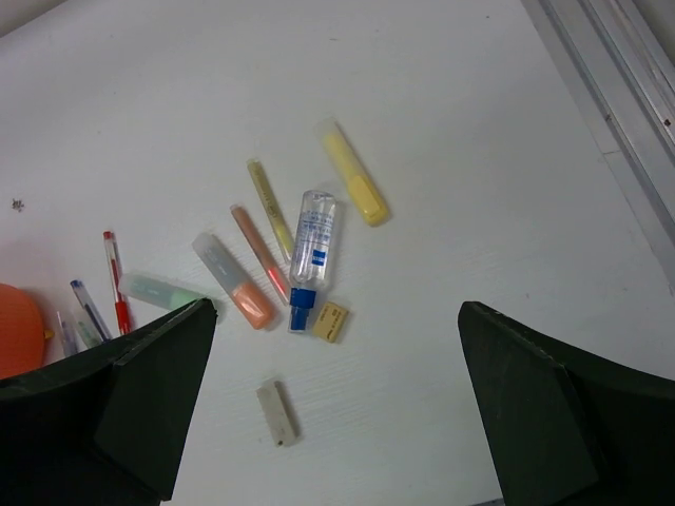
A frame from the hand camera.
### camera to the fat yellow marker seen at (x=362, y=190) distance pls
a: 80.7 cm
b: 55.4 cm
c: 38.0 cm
c: 38.0 cm

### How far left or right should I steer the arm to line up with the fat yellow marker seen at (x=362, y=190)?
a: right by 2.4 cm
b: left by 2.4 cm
a: right by 2.4 cm

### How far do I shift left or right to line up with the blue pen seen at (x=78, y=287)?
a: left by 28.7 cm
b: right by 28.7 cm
a: left by 28.7 cm

